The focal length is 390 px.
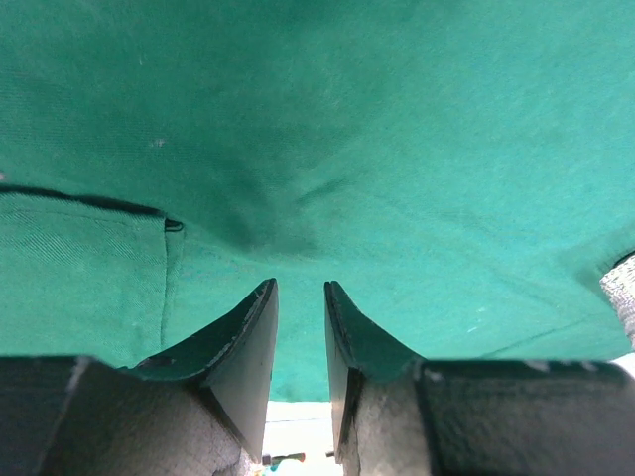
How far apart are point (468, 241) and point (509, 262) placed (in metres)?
0.051

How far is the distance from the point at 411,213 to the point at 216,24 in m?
0.104

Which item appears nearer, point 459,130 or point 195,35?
point 195,35

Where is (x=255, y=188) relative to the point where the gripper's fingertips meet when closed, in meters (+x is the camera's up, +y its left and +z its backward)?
(0.035, 0.015, 0.021)

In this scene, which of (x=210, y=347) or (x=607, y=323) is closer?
(x=210, y=347)

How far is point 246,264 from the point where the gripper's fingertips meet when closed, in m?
0.031

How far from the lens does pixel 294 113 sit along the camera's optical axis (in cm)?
10.5

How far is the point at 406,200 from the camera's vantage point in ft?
0.492

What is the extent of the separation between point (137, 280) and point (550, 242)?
0.681 ft

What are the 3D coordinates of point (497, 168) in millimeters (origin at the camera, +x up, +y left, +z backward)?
(28, -68, -144)

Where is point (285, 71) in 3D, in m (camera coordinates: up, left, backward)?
(0.041, 0.007, -0.094)

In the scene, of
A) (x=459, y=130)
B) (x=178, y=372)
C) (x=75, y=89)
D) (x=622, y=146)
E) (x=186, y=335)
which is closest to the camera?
(x=178, y=372)

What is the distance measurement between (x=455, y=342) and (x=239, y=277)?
0.267 m

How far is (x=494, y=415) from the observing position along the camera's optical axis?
3.0 cm

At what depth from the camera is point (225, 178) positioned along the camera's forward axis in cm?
12.1

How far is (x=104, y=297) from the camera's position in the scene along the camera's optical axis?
165 mm

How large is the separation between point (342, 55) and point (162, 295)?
130mm

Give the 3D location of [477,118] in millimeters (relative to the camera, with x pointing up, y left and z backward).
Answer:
(38, -50, -120)

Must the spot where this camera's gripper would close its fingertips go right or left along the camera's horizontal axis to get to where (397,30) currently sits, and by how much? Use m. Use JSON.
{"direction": "right", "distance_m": 0.024}

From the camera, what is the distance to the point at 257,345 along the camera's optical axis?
0.099 meters

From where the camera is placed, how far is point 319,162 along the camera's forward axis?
123mm

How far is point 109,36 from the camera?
3.13 inches

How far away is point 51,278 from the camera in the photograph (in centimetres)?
14.6

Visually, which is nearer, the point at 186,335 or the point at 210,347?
the point at 210,347

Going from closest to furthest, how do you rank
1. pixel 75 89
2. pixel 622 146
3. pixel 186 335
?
pixel 75 89
pixel 622 146
pixel 186 335

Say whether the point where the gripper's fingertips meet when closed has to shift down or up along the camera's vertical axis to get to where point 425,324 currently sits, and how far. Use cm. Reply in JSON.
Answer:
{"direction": "down", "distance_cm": 4.5}

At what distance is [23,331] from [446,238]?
203 millimetres
